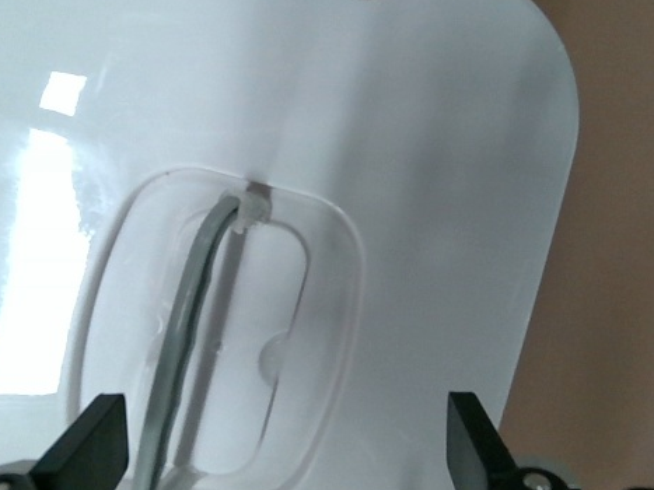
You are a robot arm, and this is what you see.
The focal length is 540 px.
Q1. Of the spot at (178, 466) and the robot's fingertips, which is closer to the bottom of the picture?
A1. The spot at (178, 466).

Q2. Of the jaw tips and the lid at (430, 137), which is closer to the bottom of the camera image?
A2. The jaw tips.

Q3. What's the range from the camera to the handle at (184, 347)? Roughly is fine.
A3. Approx. 21 centimetres.

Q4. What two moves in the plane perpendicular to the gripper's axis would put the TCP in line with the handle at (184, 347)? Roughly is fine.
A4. Left 4 centimetres, up 0 centimetres.

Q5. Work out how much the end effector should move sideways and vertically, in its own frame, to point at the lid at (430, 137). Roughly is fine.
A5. Right 6 centimetres, up 8 centimetres.

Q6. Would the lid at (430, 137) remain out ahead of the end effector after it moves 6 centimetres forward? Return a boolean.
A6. True

